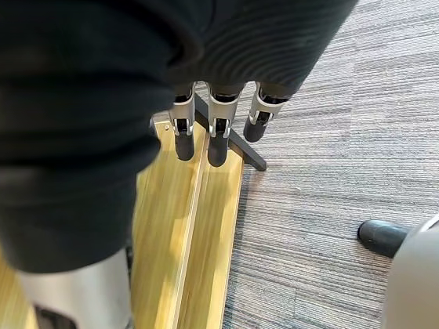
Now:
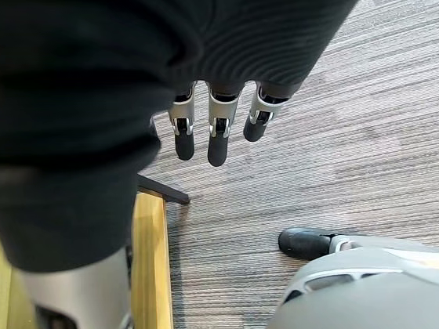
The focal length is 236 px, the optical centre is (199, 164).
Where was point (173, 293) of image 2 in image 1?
[233, 249]
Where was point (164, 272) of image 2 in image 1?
[229, 228]
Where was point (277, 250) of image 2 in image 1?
[353, 238]
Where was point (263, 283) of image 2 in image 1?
[328, 266]
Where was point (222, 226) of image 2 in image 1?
[295, 201]
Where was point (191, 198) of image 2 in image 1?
[268, 166]
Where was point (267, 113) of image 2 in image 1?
on the gripper
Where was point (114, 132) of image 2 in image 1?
on the gripper
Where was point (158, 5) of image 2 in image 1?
on the gripper
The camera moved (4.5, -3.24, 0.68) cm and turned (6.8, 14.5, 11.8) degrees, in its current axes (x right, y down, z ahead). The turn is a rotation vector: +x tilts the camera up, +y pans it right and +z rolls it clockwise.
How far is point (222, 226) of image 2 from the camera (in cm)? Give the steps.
In image 1: (295, 201)
Lens distortion: small
Without the rotation = (295, 201) rotated by (-6.8, -14.5, -11.8) degrees = (240, 213)
Shift in x = 240 - 222 = 18 px
Pixels from centre = 240 - 199 = 41 px
Depth = (focal length * move right - pixels from centre * move ahead) / shift = (236 * 4.5 - 41 * 0.68) / 18 = (1062 - 27.88) / 18 = 1034.12 / 18 = 57.5 cm
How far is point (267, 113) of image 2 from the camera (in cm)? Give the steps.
In image 1: it moves with the camera, so can't triangulate
Depth by eye ≈ 13.3 cm
